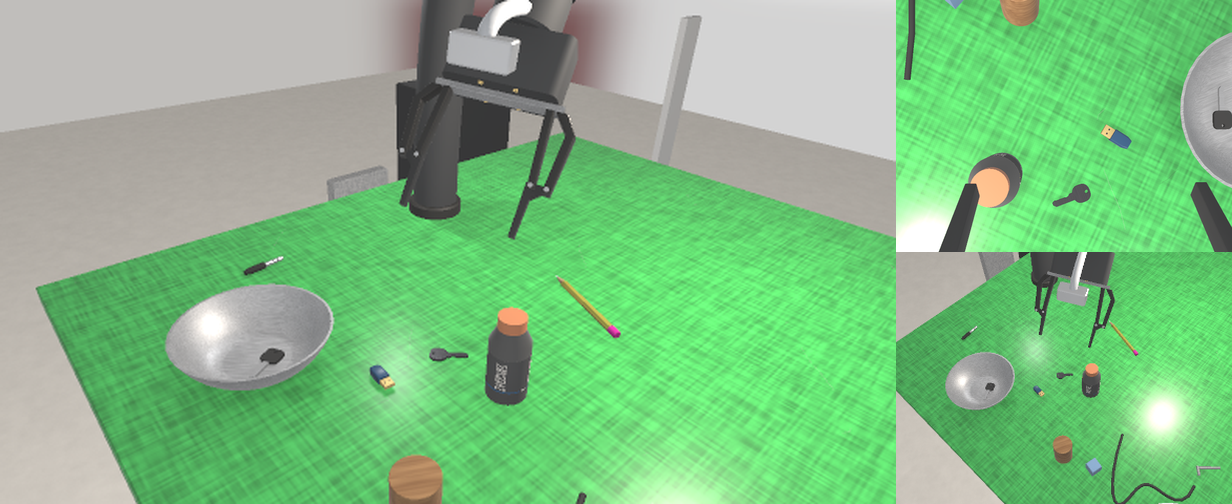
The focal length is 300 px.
How far off is the plug seen at [1115, 137] from the point at [1170, 143]?
Answer: It's about 6.9 centimetres.
How far off is the bottle seen at [997, 179] from the key seen at [1075, 195]?
Answer: It's about 12.5 centimetres.
How far off is the point at [1180, 154] from the point at [985, 114]?
Answer: It's about 23.1 centimetres.
How far off is the point at [1186, 219] from the point at [1172, 177]?
Answer: It's about 5.1 centimetres.
How far off is the point at [1211, 21] from the point at [1100, 110]?
Answer: It's about 17.4 centimetres.
What's the distance to the bottle seen at [997, 179] from the camera position?
Answer: Its depth is about 23.5 centimetres.
From the viewpoint of this shot, is the point at [1100, 110] under 50 centimetres away?
Answer: Yes
